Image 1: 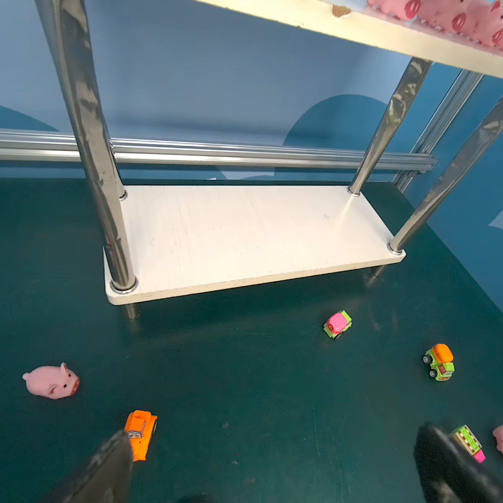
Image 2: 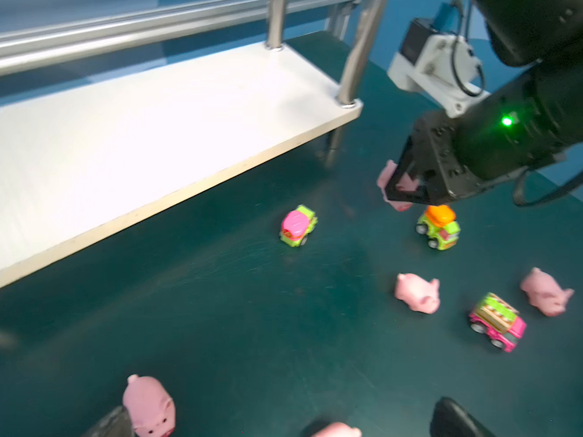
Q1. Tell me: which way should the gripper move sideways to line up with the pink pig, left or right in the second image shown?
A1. Right.

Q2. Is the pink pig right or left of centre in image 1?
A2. Left.

